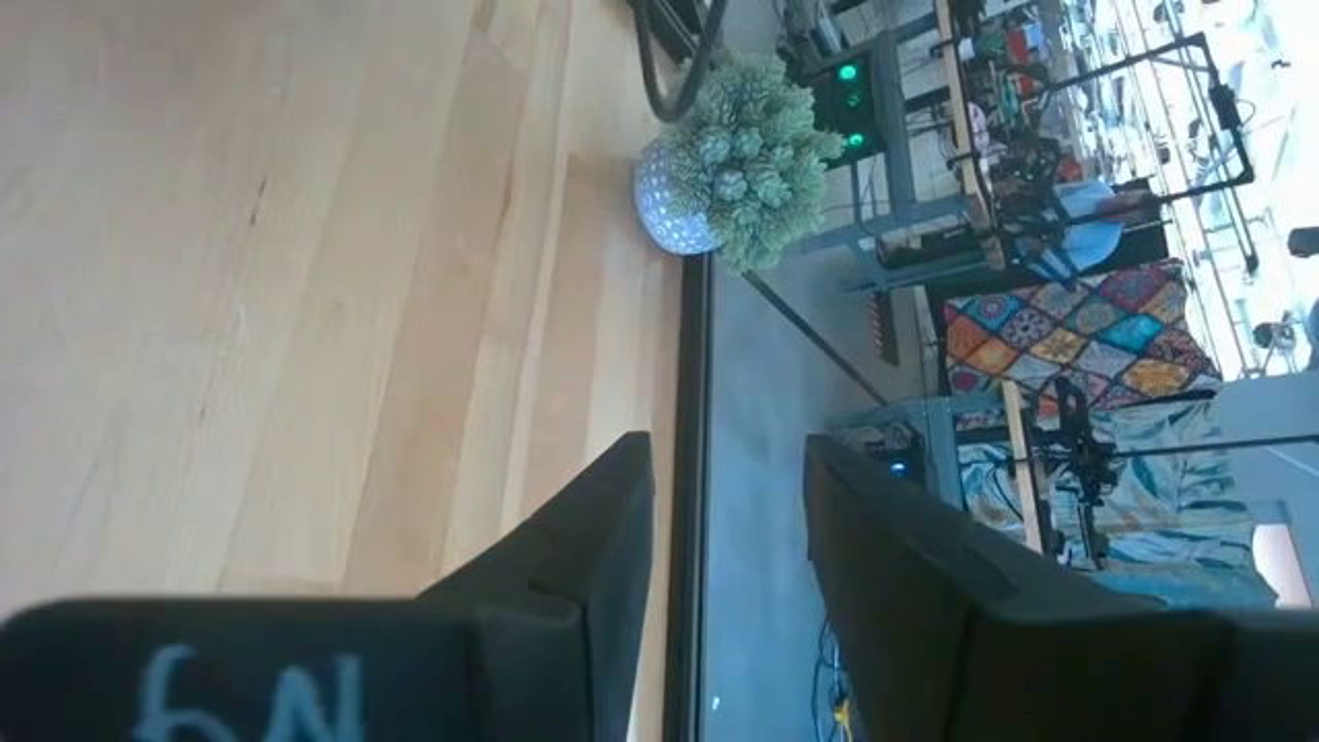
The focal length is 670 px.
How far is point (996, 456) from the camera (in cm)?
302.8
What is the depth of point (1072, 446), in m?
3.125
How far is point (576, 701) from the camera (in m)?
0.062
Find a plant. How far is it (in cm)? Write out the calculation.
Position in the image: (749, 147)
Edges: (696, 98), (813, 229)
Span in pixels = √((813 − 696)² + (229 − 98)²) = 176 px
Actual span ≈ 12.2 cm
Depth = focal length × actual span / span in pixels = 670 × 12.2 / 176 = 46.4 cm
